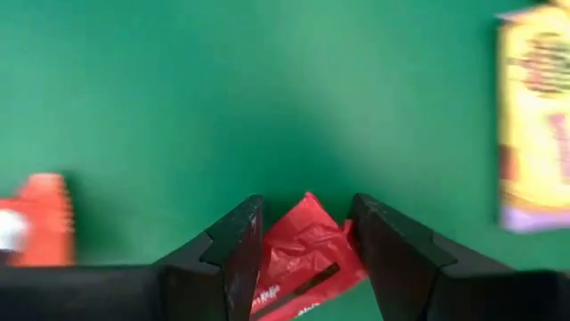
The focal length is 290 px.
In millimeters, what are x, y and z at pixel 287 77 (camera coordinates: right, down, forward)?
(1, -30, 106)

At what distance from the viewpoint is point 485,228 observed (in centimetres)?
10.6

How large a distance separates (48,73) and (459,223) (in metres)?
0.166

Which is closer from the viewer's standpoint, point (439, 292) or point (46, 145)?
point (439, 292)

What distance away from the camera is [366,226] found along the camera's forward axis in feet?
0.312

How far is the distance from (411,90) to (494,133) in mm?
34

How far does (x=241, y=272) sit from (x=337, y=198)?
5.0 centimetres

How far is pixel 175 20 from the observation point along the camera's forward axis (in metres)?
0.107

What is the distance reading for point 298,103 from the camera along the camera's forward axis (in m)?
0.107

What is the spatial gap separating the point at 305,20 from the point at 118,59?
0.238ft

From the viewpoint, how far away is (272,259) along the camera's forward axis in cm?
10.2

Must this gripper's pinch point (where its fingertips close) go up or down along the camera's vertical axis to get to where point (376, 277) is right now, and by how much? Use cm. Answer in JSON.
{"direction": "down", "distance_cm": 1.9}

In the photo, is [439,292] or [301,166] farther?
[301,166]

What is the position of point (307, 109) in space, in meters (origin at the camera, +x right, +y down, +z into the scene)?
(0.009, -0.019, 0.107)

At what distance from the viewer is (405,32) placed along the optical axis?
10.3 cm

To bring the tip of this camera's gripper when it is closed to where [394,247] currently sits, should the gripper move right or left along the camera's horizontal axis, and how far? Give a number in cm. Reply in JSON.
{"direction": "right", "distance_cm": 2.0}

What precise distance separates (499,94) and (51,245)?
17.1cm

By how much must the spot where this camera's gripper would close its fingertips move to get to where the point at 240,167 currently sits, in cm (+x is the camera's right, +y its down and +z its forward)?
(-2.7, -1.6, 0.0)

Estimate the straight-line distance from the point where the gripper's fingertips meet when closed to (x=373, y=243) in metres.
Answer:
0.027

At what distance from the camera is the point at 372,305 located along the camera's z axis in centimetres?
11.0

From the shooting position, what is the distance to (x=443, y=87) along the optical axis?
104mm

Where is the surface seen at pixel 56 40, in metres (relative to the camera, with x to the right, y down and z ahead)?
(-0.087, -0.045, 0.109)

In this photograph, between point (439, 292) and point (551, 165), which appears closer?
point (439, 292)

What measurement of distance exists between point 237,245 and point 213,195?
47 mm

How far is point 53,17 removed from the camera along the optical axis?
10.9cm
